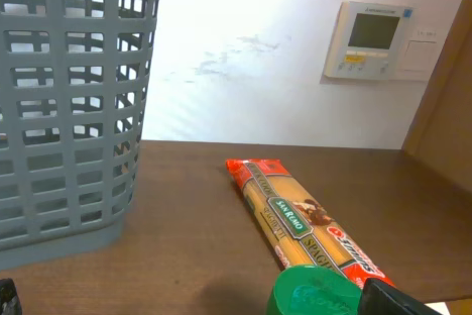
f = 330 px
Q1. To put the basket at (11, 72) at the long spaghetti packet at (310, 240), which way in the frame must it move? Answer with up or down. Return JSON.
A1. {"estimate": "down"}

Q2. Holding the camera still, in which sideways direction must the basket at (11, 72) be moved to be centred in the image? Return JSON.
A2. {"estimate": "right"}

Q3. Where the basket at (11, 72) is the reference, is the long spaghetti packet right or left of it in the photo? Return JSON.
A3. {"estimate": "right"}

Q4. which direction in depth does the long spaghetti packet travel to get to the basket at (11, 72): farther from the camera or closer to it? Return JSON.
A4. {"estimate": "closer"}

